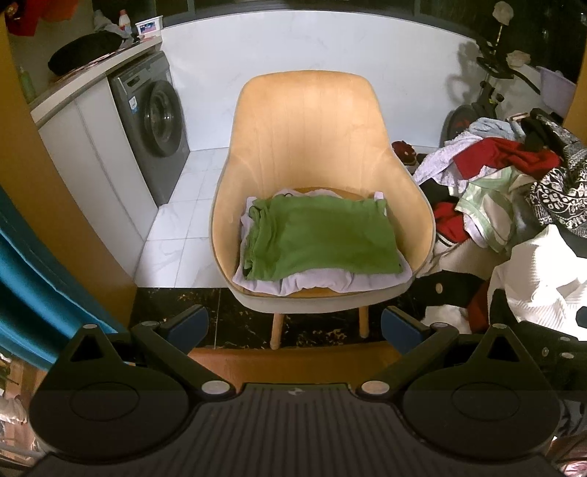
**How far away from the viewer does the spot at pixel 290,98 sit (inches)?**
27.8

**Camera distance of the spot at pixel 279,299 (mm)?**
624

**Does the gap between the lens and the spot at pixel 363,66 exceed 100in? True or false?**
false

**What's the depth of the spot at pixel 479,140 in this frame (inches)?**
22.7

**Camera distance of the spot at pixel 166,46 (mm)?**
1269

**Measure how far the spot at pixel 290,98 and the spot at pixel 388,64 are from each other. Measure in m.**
1.220

